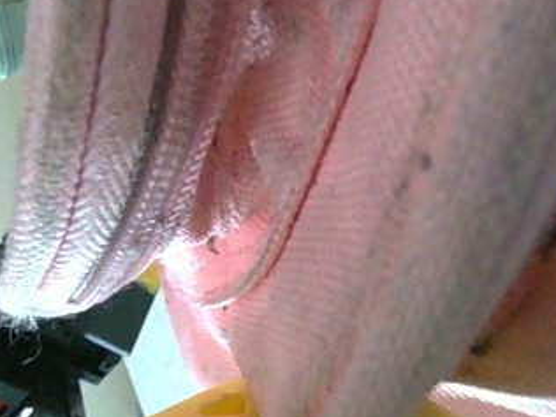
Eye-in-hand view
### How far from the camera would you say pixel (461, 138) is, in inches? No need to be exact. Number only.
2

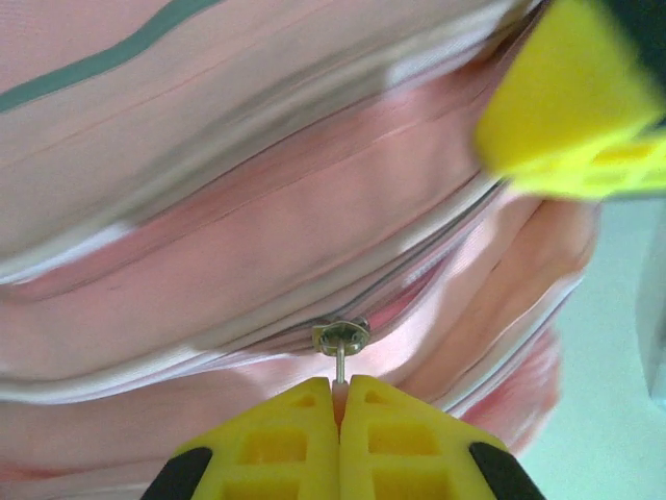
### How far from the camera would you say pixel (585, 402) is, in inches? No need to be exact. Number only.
9

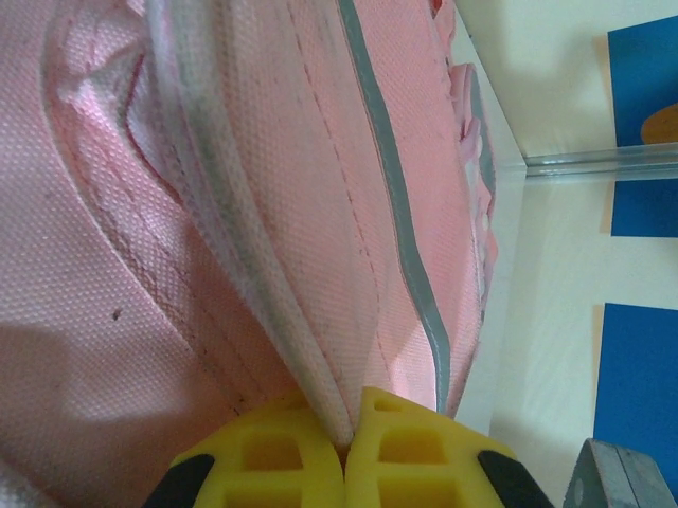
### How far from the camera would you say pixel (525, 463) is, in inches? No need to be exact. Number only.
25

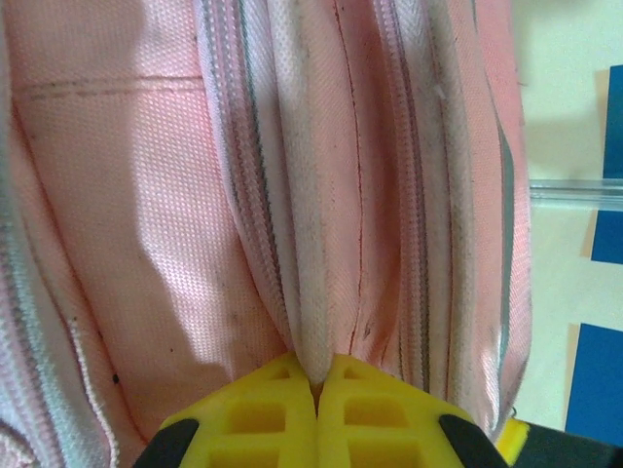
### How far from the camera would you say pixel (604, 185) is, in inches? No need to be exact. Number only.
26

